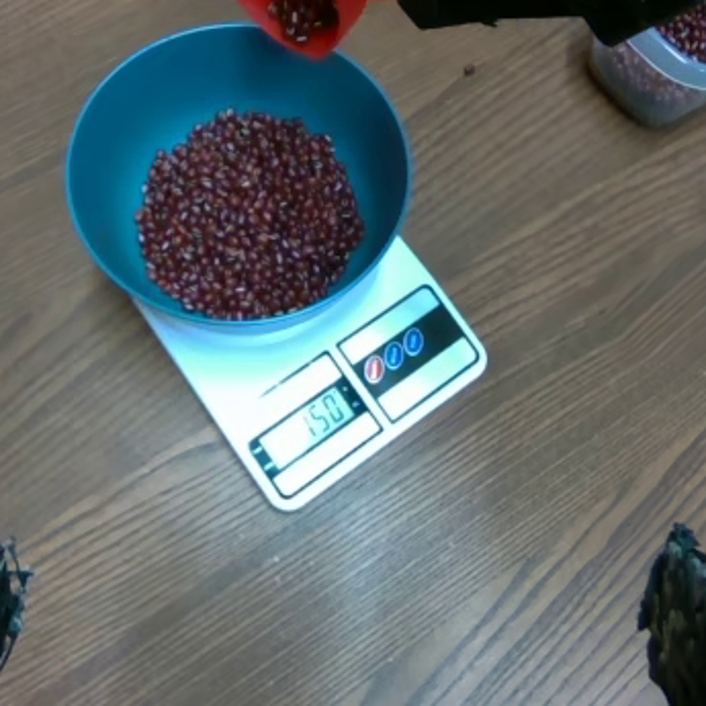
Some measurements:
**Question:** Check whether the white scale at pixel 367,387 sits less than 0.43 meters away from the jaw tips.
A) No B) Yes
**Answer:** B

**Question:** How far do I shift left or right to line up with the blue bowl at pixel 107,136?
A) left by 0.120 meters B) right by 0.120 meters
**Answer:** A

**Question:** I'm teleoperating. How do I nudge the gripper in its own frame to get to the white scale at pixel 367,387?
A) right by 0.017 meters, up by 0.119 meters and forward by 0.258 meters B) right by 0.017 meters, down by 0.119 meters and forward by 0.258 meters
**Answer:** B

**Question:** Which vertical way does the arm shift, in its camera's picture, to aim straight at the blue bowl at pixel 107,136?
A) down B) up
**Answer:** B

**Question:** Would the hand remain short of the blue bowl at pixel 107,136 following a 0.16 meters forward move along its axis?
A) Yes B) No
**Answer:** A

